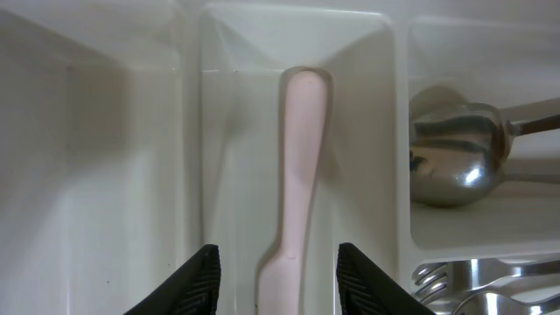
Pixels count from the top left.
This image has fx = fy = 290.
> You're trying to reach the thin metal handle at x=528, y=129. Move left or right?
right
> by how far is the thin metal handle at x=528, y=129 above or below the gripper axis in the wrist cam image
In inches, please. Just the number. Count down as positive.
-0.5
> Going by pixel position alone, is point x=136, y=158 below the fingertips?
no
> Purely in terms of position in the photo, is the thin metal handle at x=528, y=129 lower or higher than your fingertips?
higher
